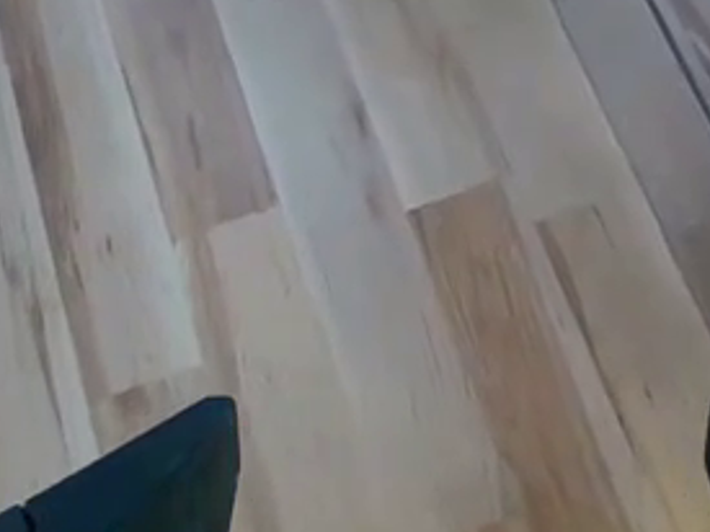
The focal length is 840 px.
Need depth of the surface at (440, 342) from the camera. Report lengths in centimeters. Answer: The depth is 30.4 centimetres.
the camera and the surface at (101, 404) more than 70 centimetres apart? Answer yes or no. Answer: No.
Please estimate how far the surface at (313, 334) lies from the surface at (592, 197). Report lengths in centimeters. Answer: Close to 11.9 centimetres.
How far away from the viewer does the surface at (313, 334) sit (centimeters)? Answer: Somewhere near 30.9 centimetres.
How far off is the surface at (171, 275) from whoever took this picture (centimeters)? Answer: Roughly 32.0 centimetres from the viewpoint.
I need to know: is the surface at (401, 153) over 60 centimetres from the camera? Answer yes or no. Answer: No.
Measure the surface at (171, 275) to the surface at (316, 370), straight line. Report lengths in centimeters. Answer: Close to 6.7 centimetres.
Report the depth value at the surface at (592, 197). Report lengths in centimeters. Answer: Approximately 31.9 centimetres.
